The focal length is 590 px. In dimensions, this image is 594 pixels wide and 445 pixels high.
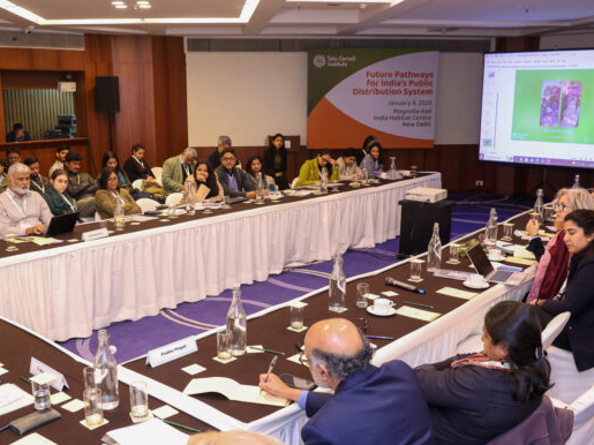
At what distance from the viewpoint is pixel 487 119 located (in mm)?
11619

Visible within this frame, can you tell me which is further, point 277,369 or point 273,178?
point 273,178

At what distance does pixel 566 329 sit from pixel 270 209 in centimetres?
351

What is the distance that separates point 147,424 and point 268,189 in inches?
205

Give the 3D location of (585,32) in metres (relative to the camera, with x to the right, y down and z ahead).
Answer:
(5.16, -3.40, 11.32)

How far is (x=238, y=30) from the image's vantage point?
33.6 feet

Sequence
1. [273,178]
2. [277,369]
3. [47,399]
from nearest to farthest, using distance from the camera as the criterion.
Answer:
[47,399] < [277,369] < [273,178]

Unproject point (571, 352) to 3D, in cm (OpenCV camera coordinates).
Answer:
(156, 75, 352)

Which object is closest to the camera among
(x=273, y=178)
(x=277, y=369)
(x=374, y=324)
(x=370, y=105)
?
(x=277, y=369)

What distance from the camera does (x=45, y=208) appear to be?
17.0ft

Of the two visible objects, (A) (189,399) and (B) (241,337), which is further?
(B) (241,337)

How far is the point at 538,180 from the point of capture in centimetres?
1197

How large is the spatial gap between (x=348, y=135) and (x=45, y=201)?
24.4ft

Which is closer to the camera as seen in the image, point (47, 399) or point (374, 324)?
point (47, 399)

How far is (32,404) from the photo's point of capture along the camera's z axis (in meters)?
2.14

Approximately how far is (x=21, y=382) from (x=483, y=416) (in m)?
1.80

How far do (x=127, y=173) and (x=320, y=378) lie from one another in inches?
278

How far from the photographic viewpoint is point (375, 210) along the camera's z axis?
319 inches

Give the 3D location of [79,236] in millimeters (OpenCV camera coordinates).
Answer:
(-1827, 120, 4816)

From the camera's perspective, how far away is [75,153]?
6.33 meters

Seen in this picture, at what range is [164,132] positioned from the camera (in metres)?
10.8

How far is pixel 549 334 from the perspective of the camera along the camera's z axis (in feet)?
9.74

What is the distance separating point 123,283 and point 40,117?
8.46 metres
